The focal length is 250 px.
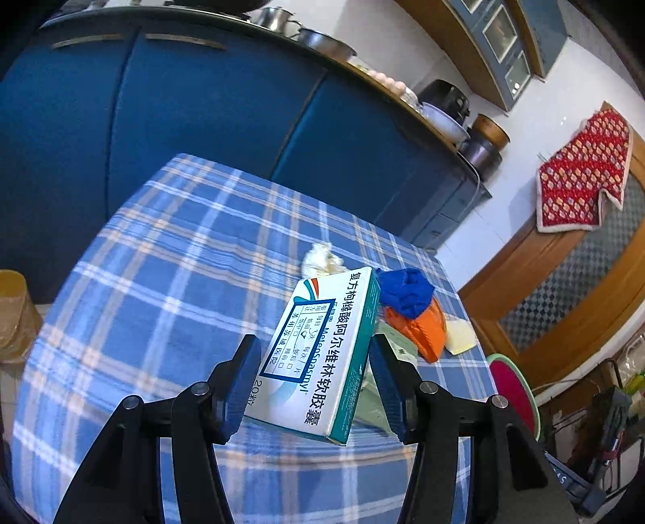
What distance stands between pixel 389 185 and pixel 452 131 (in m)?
0.326

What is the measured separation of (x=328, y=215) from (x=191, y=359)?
30.8cm

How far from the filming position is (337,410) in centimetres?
8.2

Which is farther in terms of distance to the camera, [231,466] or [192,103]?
[192,103]

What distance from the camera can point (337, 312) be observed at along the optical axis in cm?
11.6

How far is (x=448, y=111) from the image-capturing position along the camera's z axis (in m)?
0.787

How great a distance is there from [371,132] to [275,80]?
29.5 centimetres

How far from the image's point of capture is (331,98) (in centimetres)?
44.1

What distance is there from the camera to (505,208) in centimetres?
108.3

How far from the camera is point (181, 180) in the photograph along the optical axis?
0.923 feet

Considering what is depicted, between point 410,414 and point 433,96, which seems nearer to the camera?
point 410,414

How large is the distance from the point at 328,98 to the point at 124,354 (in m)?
0.558

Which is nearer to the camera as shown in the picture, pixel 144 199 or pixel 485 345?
pixel 144 199

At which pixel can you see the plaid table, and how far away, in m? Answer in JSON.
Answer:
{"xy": [161, 262], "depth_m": 0.193}

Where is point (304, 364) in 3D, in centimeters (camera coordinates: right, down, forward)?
(-0.6, 3.8, 10.3)

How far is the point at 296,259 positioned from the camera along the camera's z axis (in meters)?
0.286

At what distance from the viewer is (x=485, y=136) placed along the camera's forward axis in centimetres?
89.4

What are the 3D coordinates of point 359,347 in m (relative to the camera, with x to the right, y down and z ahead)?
(0.018, 0.031, 0.102)
